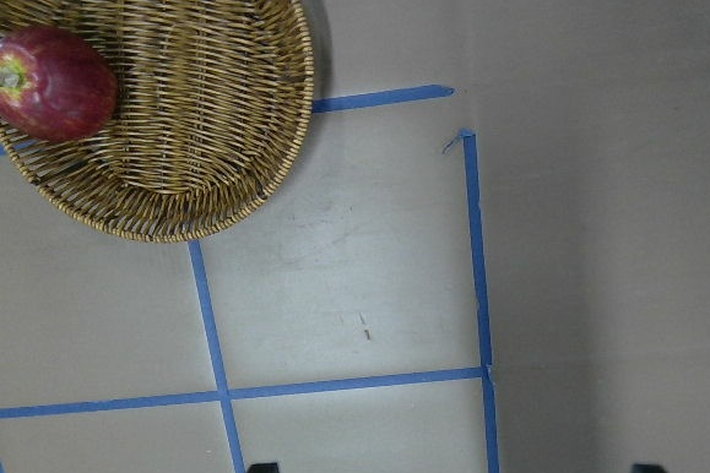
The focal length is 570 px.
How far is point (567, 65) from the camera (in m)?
0.434
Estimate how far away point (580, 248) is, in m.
0.467
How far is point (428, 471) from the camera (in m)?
0.523
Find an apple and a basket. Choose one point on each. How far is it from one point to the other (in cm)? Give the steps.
Apple: at (58, 85), depth ≈ 38.6 cm
Basket: at (202, 136), depth ≈ 45.1 cm
Offset across the image ≈ 7.9 cm
Depth offset = 45.1 - 38.6 = 6.5 cm
Distance = √(offset across the image² + depth offset²) = √(7.9² + 6.5²) = 10.2 cm
